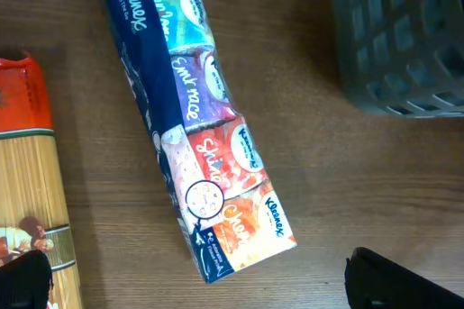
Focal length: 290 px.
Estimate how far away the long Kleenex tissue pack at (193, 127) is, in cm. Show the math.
Physical span ≈ 6.5 cm
Edges: (153, 143), (235, 111)
Span in pixels = √((235 − 153)² + (143 − 111)²) = 88 px
Depth = focal length × physical span ÷ span in pixels = 290 × 6.5 ÷ 88 = 21.4 cm
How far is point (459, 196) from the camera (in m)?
0.30
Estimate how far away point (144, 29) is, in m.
0.20
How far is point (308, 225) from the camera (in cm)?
27.6
